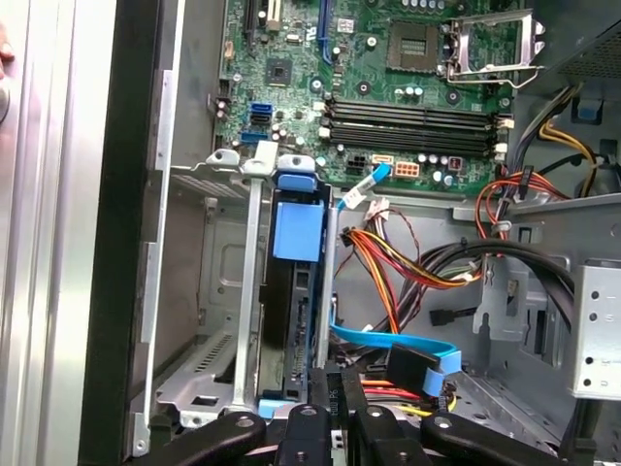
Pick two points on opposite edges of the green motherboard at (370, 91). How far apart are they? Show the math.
Actual span ≈ 23.8 cm
Edges: (220, 85), (510, 98)
Span in the image = √((510 - 220)² + (98 - 85)²) = 290 px
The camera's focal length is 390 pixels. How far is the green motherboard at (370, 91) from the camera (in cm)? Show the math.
Distance = focal length · actual span / span in the image = 390 · 23.8 / 290 = 32.0 cm
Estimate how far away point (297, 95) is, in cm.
31.6
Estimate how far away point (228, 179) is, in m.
0.210
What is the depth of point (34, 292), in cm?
33.4
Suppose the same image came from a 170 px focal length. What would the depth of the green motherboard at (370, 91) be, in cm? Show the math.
Distance = focal length · actual span / span in the image = 170 · 23.8 / 290 = 14.0 cm
